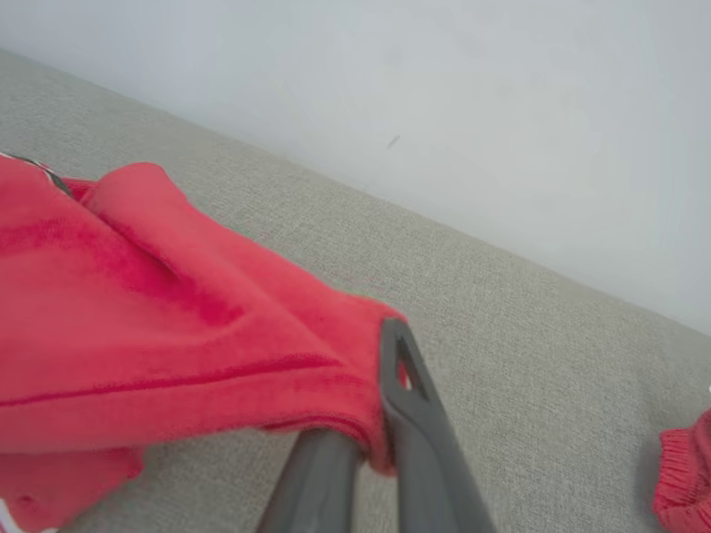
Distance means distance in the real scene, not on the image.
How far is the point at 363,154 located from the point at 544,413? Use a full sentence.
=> A string stretched from the point at 363,154 to the point at 544,413 would measure 34.2 centimeters.
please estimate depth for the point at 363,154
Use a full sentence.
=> The distance from the camera to the point at 363,154 is 49.1 centimeters.
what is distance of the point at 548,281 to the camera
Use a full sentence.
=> The point at 548,281 appears at a camera distance of 34.1 centimeters.
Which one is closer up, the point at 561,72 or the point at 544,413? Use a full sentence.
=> Out of the point at 561,72 and the point at 544,413, closest to the camera is the point at 544,413.
